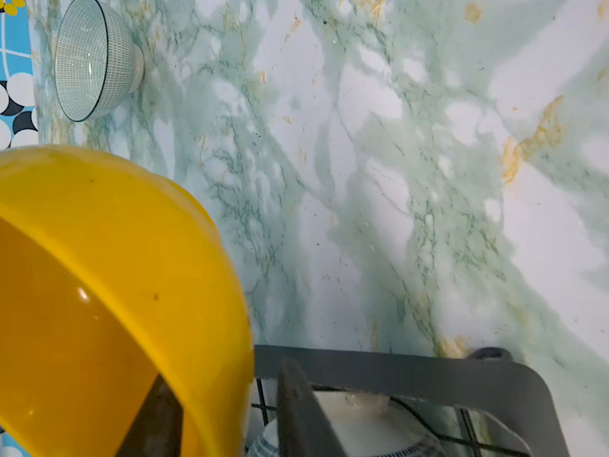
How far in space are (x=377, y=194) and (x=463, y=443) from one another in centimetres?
11.5

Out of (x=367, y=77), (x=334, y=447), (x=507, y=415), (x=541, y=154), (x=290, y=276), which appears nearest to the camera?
(x=334, y=447)

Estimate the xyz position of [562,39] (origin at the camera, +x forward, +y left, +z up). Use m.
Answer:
(0.192, -0.111, 0.079)

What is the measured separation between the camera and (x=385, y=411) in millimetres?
198

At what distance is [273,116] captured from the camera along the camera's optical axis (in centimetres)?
27.7

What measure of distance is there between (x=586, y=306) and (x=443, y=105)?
10.1 centimetres

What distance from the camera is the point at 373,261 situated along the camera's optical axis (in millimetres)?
253

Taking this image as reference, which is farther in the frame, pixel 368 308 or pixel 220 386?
pixel 368 308

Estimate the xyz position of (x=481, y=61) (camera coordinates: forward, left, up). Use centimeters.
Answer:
(20.8, -8.5, 7.8)

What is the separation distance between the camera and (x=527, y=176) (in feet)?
0.680

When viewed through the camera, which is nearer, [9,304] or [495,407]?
[9,304]

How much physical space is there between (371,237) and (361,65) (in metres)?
0.096

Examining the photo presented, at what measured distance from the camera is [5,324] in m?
0.128

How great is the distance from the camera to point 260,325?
12.11 inches

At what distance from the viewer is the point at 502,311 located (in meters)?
0.222

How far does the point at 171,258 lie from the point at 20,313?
92 millimetres

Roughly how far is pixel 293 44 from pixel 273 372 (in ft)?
0.635

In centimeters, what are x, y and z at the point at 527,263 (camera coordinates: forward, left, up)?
(21.4, -9.8, -1.2)

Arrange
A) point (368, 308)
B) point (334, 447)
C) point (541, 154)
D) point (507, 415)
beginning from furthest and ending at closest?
1. point (368, 308)
2. point (541, 154)
3. point (507, 415)
4. point (334, 447)

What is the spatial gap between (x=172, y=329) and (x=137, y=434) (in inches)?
0.77

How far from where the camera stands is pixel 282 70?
26.8cm

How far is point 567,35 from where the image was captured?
0.190 metres

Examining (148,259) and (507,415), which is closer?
(148,259)
